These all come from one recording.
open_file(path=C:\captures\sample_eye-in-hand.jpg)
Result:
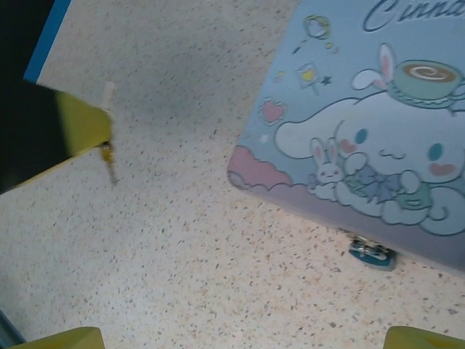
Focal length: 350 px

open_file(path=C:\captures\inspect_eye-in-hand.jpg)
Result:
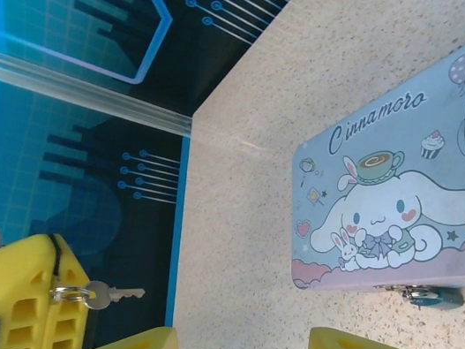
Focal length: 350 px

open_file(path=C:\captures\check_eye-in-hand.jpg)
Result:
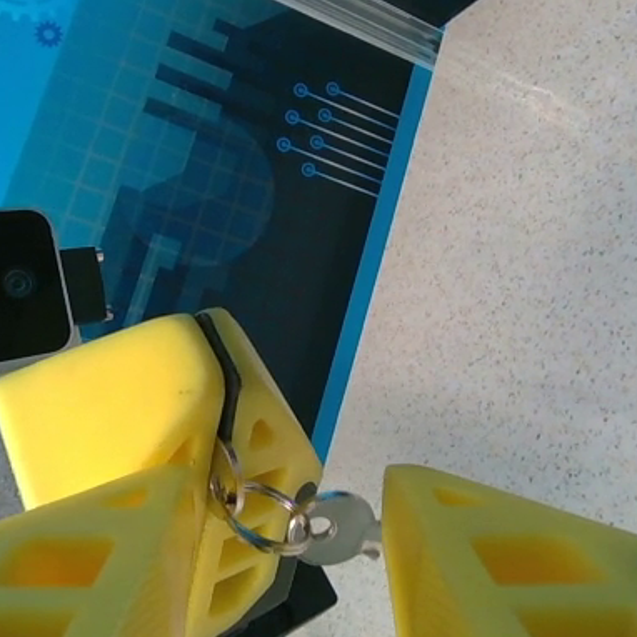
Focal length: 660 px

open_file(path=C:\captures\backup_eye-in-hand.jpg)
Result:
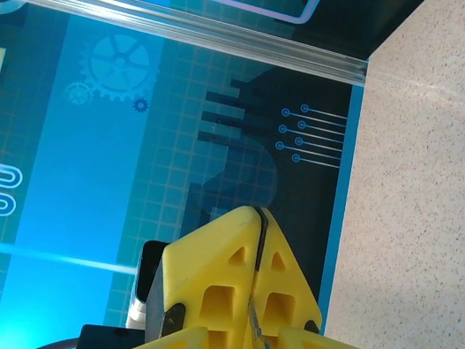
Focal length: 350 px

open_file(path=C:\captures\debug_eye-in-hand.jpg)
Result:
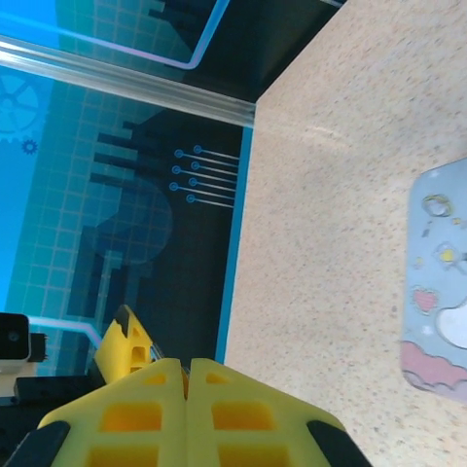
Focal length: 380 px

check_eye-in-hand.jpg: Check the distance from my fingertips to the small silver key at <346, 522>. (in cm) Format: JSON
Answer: {"answer_cm": 1.0}
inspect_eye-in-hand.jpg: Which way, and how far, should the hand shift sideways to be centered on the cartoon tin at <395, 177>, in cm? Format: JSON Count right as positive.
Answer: {"right_cm": 9.8}
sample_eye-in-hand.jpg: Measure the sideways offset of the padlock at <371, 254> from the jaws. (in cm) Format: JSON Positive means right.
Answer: {"right_cm": 7.2}
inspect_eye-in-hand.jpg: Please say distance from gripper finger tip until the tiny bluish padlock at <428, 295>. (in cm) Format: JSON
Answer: {"answer_cm": 18.2}
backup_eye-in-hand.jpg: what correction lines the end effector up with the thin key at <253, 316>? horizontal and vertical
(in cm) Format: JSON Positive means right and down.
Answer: {"right_cm": 0.3, "down_cm": 0.0}
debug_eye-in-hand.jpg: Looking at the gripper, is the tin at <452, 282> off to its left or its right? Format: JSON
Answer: {"answer": "right"}
